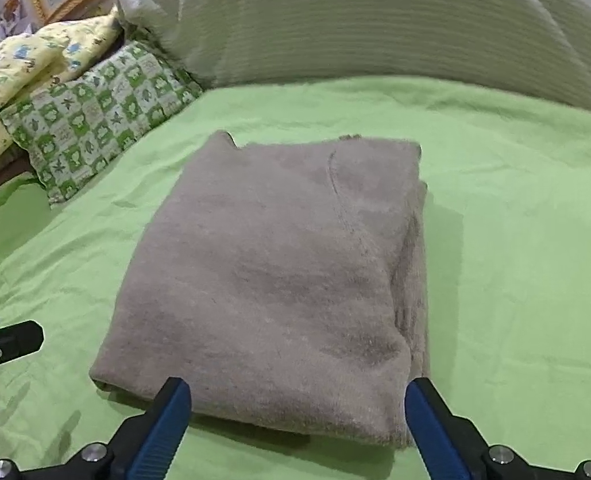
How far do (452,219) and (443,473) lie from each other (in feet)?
0.82

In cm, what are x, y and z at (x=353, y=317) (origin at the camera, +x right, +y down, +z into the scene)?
(3.2, 4.1, 18.8)

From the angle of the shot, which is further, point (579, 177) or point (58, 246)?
point (58, 246)

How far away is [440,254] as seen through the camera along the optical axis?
264mm

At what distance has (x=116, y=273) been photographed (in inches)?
14.03

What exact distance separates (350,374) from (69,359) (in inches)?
10.43

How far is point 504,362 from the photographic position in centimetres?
19.1

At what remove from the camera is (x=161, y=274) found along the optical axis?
0.785ft

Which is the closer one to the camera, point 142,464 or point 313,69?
point 142,464

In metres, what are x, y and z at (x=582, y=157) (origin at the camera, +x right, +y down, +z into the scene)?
(0.335, -0.115, 0.311)

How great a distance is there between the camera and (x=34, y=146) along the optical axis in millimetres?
510

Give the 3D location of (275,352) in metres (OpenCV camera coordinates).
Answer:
(-0.011, 0.061, 0.185)

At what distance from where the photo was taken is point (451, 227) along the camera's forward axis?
28.1cm

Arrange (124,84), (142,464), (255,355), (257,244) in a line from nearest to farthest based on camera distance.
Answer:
1. (142,464)
2. (255,355)
3. (257,244)
4. (124,84)

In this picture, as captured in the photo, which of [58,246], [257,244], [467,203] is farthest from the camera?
[58,246]

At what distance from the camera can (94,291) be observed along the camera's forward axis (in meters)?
0.34

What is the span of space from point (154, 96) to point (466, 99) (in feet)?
1.74

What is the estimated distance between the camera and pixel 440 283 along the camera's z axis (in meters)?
0.25

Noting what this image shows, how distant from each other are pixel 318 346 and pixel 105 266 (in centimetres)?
29.7

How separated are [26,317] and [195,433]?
0.28 m

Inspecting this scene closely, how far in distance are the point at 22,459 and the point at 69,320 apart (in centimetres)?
15.5

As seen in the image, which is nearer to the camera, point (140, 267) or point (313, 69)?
point (140, 267)

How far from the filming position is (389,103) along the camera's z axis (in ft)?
1.44
